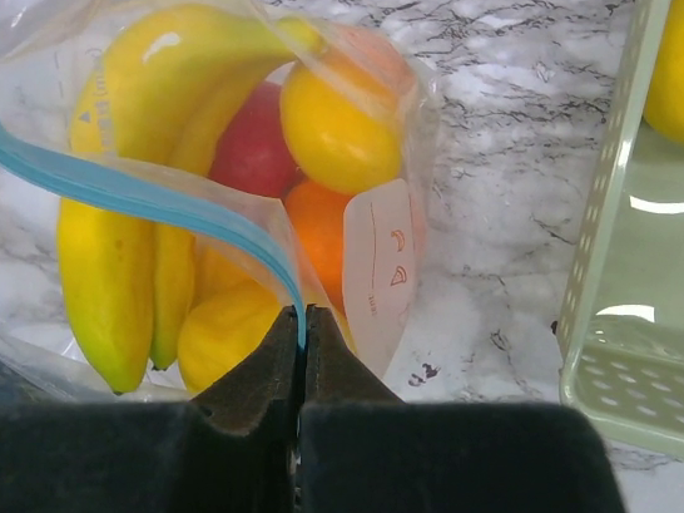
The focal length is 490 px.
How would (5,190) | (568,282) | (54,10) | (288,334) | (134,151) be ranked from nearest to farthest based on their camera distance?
(288,334) → (134,151) → (568,282) → (54,10) → (5,190)

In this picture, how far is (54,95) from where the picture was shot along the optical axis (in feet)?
1.153

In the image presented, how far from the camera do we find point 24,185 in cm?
37.2

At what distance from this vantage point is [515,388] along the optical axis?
0.294 metres

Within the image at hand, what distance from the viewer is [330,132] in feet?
0.616

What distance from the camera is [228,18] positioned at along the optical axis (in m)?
0.185

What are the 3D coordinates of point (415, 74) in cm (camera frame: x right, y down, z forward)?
(4.1, -10.1, 27.3)

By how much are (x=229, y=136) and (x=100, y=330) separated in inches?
3.86

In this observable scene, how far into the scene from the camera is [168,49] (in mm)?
182

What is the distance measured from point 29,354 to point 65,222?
0.896ft

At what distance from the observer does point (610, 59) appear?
256mm

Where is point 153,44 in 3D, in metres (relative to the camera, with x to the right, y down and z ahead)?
(-0.071, -0.080, 0.182)

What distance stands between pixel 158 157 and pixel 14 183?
0.256 meters

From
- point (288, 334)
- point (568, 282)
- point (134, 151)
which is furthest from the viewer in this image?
point (568, 282)

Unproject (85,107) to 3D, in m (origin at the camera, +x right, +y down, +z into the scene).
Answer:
(-0.097, -0.056, 0.182)

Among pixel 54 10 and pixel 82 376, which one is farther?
pixel 82 376

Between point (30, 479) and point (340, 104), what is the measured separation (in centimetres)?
17.5

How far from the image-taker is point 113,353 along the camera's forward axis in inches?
7.58

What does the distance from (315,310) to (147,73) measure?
116 mm

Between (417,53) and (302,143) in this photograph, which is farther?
(417,53)

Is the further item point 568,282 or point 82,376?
point 82,376

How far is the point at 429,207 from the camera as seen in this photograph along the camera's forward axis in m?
0.292

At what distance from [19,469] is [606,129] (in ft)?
0.908
